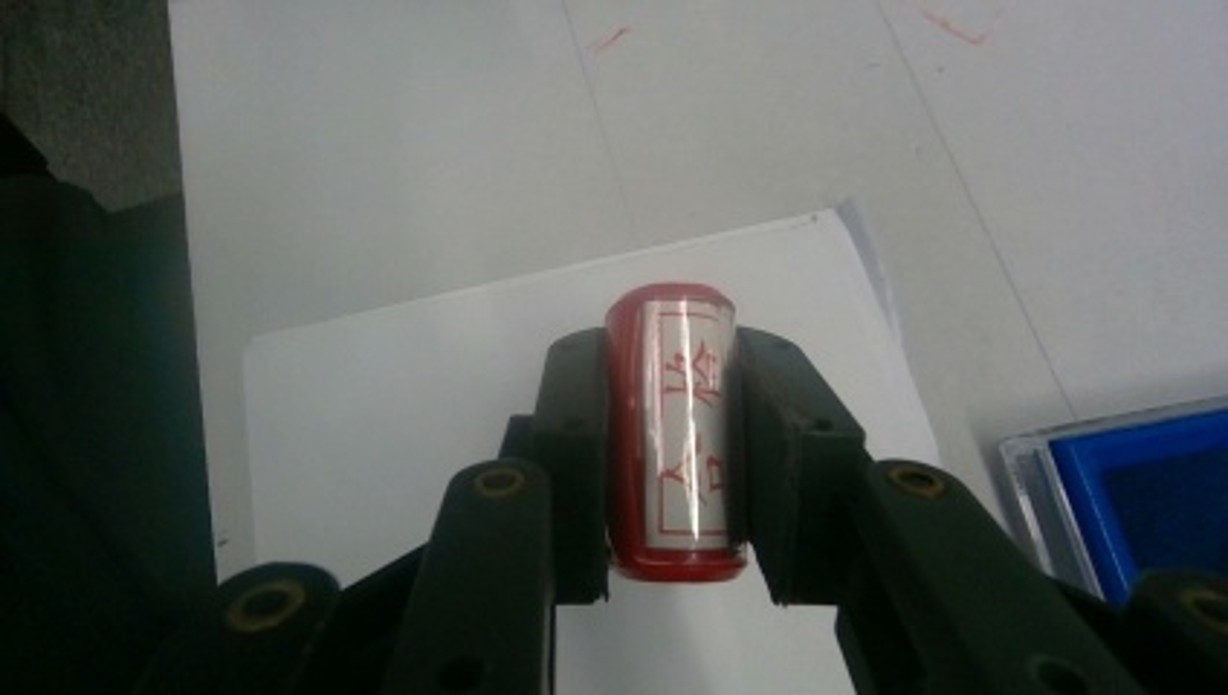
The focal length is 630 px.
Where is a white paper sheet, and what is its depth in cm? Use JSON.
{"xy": [389, 386], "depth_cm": 14.3}
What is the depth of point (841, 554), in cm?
7.4
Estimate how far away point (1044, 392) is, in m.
0.15
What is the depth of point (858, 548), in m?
0.07
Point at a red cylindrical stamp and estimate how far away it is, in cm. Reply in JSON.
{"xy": [676, 542], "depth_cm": 8.3}
